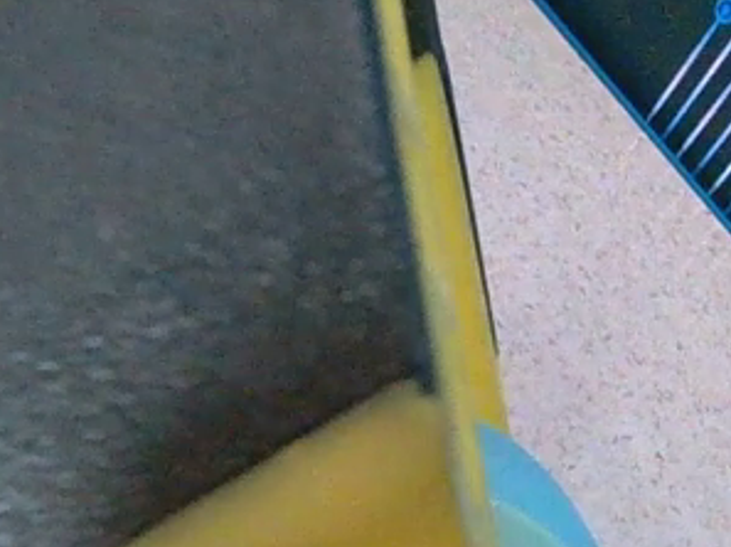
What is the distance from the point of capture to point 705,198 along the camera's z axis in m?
0.65

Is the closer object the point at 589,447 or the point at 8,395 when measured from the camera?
the point at 8,395

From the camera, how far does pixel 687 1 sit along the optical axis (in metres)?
0.66

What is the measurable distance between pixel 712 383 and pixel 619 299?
6.8cm

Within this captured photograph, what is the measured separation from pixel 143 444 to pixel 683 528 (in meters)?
0.45

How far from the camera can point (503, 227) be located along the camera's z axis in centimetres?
55.3

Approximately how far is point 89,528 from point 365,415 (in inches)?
0.58

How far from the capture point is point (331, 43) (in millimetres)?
43

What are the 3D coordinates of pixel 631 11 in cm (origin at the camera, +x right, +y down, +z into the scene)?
(19.2, -18.9, 70.2)

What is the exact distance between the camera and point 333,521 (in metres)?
0.04

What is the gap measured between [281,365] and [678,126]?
2.232 feet

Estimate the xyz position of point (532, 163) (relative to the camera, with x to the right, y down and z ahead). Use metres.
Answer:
(0.104, -0.067, 0.602)

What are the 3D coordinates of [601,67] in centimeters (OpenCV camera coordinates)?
(17.8, -15.4, 73.2)

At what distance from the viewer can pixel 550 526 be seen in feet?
0.22

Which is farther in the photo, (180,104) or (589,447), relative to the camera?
(589,447)

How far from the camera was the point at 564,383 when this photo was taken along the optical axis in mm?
488

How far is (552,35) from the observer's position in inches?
28.00

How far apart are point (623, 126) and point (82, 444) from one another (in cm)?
65.3

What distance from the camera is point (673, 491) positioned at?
462 mm

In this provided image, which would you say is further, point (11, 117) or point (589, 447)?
point (589, 447)

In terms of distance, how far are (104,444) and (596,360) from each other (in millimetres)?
480
